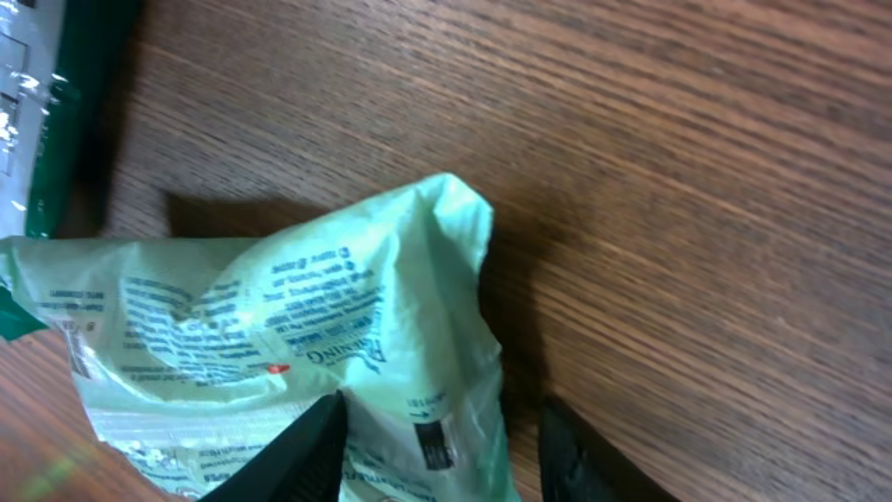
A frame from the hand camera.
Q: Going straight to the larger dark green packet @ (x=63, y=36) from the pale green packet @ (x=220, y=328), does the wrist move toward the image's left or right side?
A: left
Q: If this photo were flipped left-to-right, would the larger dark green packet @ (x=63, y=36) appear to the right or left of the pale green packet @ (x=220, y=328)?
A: right
